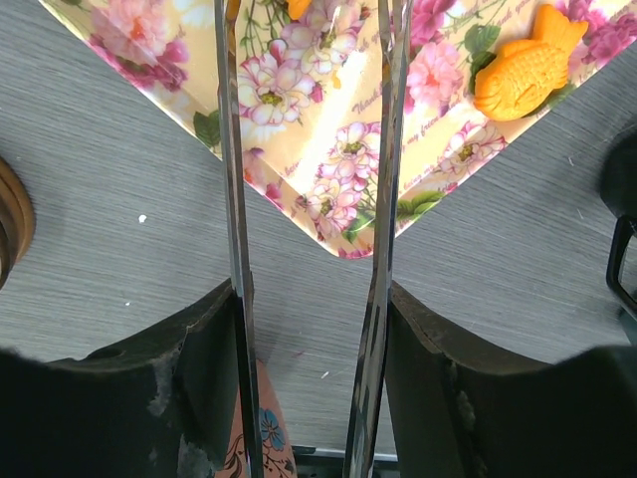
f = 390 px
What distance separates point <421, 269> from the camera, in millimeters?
The camera is 273 millimeters from point <421, 269>.

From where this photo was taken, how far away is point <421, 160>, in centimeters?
I'd say 22.5 centimeters.

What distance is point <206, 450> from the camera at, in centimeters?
It's about 9.2 centimeters away.

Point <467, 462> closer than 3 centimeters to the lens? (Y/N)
N

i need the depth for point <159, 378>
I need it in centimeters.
About 6.5 centimeters.

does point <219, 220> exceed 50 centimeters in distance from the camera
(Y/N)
N

